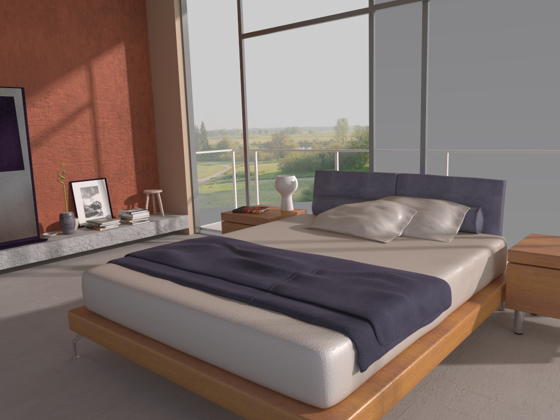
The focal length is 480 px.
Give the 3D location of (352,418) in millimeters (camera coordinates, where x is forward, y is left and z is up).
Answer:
(1793, -268, -769)

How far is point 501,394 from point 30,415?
2357 millimetres

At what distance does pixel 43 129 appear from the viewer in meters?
5.46

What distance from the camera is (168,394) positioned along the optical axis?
2.55 meters

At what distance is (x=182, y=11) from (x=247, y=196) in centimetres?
245

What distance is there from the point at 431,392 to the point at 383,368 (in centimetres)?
54

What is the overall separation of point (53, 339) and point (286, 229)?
1.83 metres

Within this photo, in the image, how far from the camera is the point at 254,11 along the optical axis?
73.2 feet

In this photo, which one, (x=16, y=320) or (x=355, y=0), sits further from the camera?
(x=355, y=0)

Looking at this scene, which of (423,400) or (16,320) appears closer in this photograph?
(423,400)

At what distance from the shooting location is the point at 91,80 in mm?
5834

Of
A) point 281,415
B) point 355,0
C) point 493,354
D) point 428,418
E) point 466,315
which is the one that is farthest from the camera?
point 355,0

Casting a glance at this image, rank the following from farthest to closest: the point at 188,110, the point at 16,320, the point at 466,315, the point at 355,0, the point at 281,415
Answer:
the point at 355,0 > the point at 188,110 > the point at 16,320 > the point at 466,315 > the point at 281,415

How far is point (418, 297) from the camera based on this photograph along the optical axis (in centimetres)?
224

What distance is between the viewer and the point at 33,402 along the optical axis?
8.27 ft

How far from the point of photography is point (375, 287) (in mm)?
2304

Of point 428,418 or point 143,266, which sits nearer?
point 428,418

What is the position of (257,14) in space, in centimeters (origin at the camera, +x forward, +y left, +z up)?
(2235, 105, 901)

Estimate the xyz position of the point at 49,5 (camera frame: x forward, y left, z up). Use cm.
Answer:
(540, 257, 227)

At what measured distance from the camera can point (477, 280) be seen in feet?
9.60

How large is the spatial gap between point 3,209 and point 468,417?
4.50 meters

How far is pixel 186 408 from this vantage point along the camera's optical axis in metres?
2.42

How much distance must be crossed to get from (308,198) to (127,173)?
1818 cm
